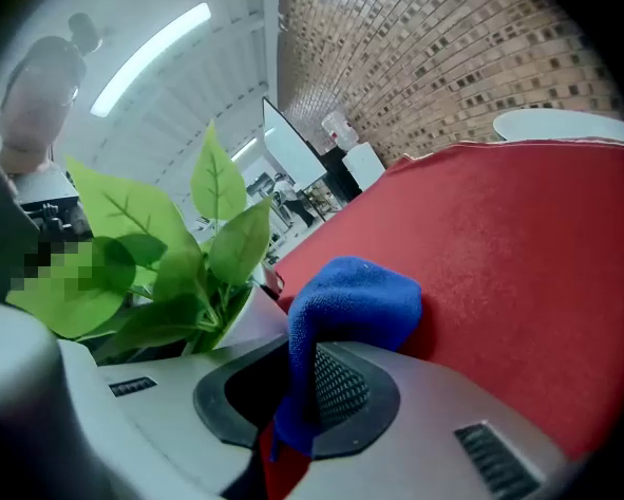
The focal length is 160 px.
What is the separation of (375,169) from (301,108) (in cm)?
185.9

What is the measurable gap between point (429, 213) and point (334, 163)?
2.48 m

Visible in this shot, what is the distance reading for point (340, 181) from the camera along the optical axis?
2.46 m

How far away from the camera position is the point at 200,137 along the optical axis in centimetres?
260.8

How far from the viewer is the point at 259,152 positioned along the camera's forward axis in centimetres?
522.0

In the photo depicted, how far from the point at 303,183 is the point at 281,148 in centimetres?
62.1

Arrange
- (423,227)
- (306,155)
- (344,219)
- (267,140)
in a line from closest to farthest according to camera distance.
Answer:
(423,227) < (344,219) < (306,155) < (267,140)

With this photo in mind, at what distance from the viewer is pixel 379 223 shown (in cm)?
28.2

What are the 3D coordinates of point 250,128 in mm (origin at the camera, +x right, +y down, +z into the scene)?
(-1721, -3553, 3805)

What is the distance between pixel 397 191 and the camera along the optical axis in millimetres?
316

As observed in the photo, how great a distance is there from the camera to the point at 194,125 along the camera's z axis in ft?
7.11

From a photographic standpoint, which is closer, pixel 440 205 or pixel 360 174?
pixel 440 205

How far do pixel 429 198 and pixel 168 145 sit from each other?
3883 mm

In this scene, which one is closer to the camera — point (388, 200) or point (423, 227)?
point (423, 227)

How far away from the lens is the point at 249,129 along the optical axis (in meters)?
3.83

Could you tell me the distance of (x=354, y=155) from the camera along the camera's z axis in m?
1.75

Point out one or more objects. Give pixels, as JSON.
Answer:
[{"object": "leaves", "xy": [166, 259]}, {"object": "blue cloth", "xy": [351, 299]}]

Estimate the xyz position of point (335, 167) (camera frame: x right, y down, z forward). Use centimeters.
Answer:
(37.4, -128.9, 234.8)
